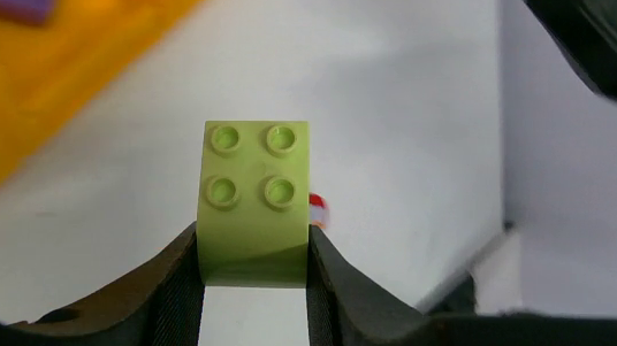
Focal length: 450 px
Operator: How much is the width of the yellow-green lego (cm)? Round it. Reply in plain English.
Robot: The yellow-green lego: about 3 cm.
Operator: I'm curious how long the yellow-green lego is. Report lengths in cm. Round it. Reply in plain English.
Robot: Probably 5 cm.
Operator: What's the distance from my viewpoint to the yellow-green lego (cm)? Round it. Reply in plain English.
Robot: Its depth is about 13 cm.
